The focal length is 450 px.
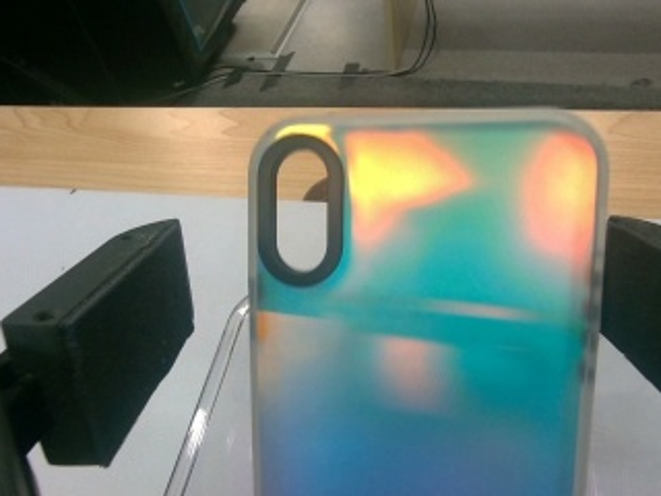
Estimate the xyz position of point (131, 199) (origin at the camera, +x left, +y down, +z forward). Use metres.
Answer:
(0.108, -0.026, 0.251)

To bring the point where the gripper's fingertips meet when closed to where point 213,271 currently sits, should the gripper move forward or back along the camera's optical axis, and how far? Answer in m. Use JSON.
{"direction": "forward", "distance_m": 0.099}

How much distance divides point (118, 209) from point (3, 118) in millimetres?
203

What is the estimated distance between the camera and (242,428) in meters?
0.17

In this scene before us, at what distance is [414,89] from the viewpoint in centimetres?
134.8

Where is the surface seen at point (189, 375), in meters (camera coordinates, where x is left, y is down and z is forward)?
(0.056, 0.051, 0.182)

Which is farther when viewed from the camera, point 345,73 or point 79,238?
point 345,73

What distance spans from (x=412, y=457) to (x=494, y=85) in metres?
1.39

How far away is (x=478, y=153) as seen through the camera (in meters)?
0.08

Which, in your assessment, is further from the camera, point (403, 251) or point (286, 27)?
point (286, 27)

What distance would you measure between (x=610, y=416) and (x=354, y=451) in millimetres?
103

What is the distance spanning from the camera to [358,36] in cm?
157.9

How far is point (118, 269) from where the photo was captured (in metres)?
0.07

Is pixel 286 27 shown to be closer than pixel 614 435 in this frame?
No

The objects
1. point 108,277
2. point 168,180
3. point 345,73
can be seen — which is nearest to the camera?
point 108,277

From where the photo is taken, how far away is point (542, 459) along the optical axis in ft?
0.28

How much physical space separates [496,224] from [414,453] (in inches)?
1.98

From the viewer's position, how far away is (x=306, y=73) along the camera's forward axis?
149.6 centimetres

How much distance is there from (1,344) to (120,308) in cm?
18.1

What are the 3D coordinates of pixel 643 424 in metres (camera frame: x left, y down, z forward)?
(-0.103, 0.058, 0.140)

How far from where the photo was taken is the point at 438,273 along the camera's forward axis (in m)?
0.09

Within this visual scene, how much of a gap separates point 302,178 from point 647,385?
196 mm

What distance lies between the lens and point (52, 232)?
0.25 meters

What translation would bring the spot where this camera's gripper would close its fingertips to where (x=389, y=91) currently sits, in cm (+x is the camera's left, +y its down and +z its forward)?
(-16.6, -48.5, 124.9)

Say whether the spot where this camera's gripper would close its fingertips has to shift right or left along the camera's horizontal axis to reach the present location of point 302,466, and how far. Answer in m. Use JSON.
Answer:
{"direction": "left", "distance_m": 0.021}

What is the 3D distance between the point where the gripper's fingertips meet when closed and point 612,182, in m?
0.18

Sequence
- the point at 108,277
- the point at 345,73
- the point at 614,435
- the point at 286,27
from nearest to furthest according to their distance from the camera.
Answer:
1. the point at 108,277
2. the point at 614,435
3. the point at 345,73
4. the point at 286,27
